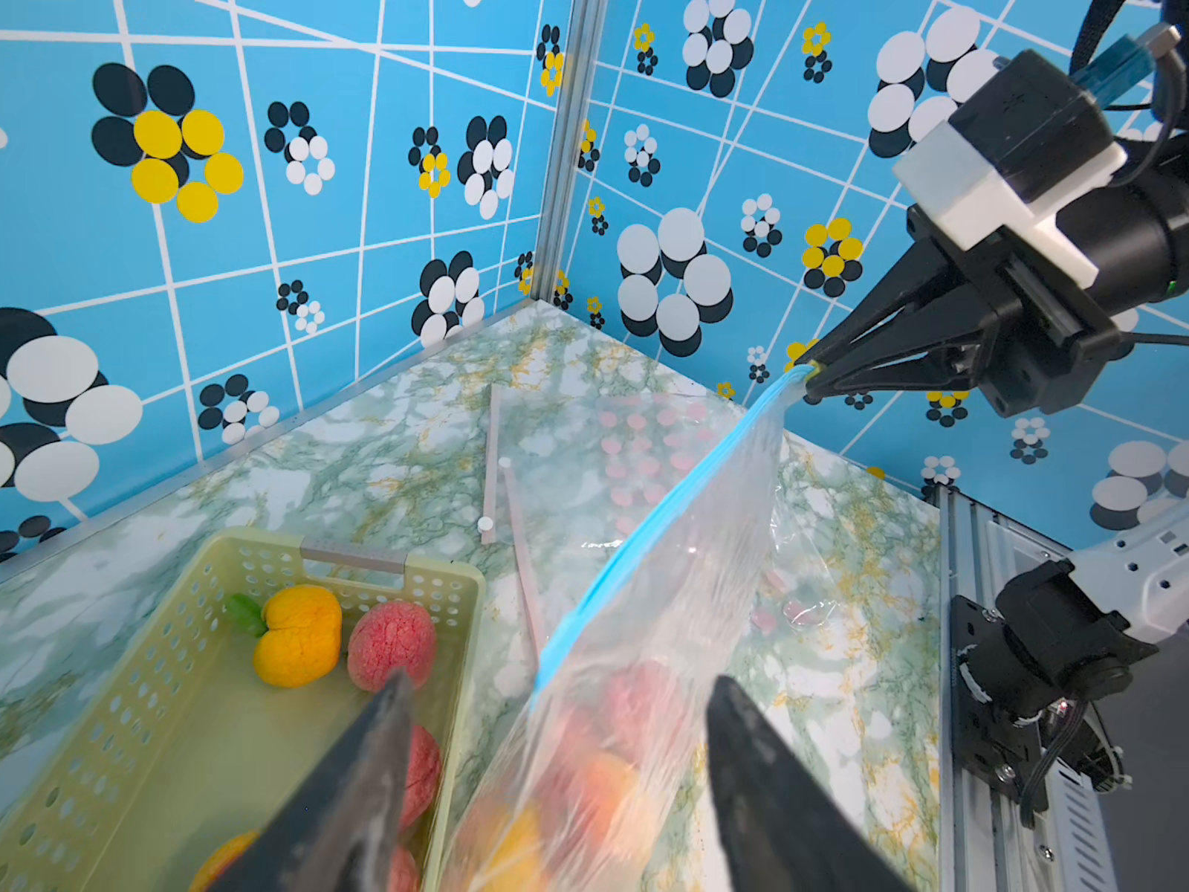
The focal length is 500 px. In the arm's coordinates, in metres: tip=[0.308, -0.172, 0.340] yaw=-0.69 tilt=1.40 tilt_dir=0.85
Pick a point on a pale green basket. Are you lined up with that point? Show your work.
Pale green basket: at (153, 785)
Where the gripper would land if lowered straight down: below the image
Error right in the image ~ -0.213 m
Error up in the image ~ 0.086 m
Image right, in the arm's axes = (cos(yaw), sin(yaw)) = (cos(-0.69), sin(-0.69)) = (0.771, -0.637)
Image up, in the arm's axes = (-sin(yaw), cos(yaw)) = (0.637, 0.771)
Move = error right * image right + error up * image up = -0.213 * (0.771, -0.637) + 0.086 * (0.637, 0.771) = (-0.109, 0.202) m
Target = tip + move = (0.308, -0.172) + (-0.109, 0.202) = (0.199, 0.030) m
Distance to move = sqrt((-0.109)**2 + 0.202**2) = 0.230 m
Lined up (within 0.02 m)? 0.230 >= 0.02, so no
